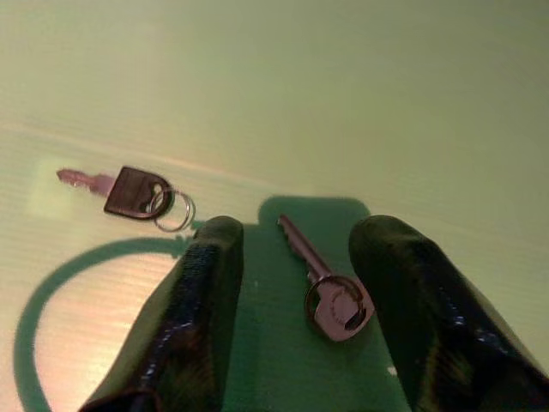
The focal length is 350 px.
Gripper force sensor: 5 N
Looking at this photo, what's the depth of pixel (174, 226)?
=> 13.5cm
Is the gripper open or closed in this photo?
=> The gripper is open, with a clear gap between its two fingers.
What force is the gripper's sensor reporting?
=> The gripper's force sensor is reporting 5 N.
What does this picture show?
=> Two dark gripper fingers reach over a pale surface with a dark green marking, where an all-metal key lies between them and a key with a black head and a ring lies to the left.
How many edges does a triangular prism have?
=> A triangular prism has nine edges.
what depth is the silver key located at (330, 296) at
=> 12.4cm
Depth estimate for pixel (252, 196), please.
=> 14.5cm
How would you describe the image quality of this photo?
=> The photo is somewhat soft and grainy, with a greenish-yellow tint.
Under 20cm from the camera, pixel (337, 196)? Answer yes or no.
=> yes
